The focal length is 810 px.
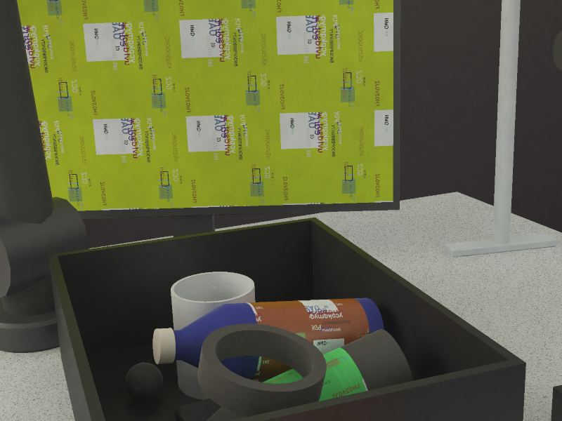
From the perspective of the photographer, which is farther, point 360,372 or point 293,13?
point 293,13

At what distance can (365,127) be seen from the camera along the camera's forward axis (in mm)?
1063

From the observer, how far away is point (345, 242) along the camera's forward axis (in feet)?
2.791

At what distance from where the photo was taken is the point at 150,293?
88.8 cm

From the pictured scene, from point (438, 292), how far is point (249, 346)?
42.6 centimetres

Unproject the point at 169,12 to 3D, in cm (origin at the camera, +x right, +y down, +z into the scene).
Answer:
(-14.1, -25.1, 102.8)

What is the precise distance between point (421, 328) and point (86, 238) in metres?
0.415

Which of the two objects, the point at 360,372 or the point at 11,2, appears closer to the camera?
the point at 360,372

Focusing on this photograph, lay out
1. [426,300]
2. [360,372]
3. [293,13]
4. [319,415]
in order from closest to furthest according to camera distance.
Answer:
[319,415]
[360,372]
[426,300]
[293,13]

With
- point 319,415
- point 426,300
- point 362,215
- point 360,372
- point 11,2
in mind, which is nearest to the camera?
point 319,415

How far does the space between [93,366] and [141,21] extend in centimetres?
44.2

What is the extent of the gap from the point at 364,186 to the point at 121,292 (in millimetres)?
373

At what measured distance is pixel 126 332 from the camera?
0.890 metres

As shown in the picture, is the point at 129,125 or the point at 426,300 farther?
the point at 129,125

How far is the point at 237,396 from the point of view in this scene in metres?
0.580

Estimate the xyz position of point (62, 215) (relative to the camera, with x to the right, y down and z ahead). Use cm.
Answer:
(-24.6, 0.5, 91.6)

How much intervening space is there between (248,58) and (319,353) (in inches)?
20.20

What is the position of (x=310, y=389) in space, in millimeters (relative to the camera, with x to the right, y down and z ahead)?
(21, 131, 592)

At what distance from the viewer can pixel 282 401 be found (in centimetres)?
58.0

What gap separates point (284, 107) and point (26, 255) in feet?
1.252

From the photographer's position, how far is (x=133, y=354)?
87.8cm

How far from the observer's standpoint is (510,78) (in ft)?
3.577

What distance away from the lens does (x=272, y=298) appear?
0.940m
